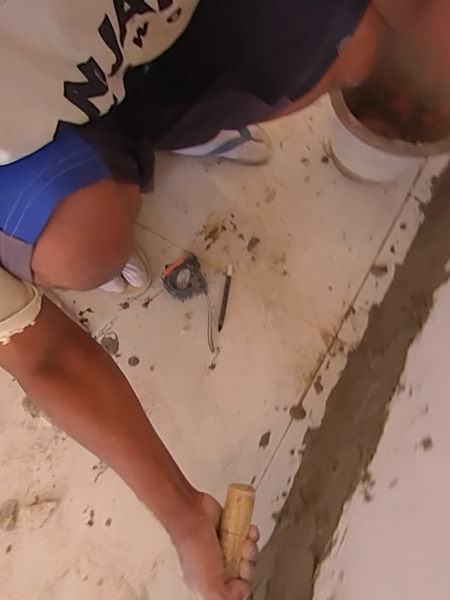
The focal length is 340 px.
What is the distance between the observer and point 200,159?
690 mm

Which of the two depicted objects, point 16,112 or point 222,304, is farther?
point 222,304

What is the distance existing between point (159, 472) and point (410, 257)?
0.56 metres

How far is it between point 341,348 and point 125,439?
0.39 meters

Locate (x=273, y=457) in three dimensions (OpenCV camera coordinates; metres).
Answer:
(0.077, 0.249, 0.539)

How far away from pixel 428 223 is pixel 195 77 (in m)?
0.52

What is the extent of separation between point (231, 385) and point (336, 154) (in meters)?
0.49

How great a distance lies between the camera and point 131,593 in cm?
47.9

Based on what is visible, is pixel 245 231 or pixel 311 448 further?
pixel 245 231

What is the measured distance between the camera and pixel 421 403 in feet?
1.13

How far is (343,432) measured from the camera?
18.62 inches

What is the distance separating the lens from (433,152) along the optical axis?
518 mm

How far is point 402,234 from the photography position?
0.66 metres

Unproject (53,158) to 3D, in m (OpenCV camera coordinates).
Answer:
(-0.106, -0.087, 0.209)

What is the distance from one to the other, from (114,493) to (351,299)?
50.7 centimetres

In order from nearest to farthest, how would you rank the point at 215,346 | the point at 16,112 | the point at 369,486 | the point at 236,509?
the point at 16,112 → the point at 369,486 → the point at 236,509 → the point at 215,346

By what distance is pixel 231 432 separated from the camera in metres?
0.55

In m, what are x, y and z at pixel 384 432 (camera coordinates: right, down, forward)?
(0.178, 0.148, 0.381)

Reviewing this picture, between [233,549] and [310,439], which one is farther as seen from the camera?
[310,439]

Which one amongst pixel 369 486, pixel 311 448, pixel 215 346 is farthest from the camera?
pixel 215 346

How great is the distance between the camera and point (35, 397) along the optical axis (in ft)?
1.18

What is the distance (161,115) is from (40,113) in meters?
0.26

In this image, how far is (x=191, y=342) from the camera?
58.6 cm
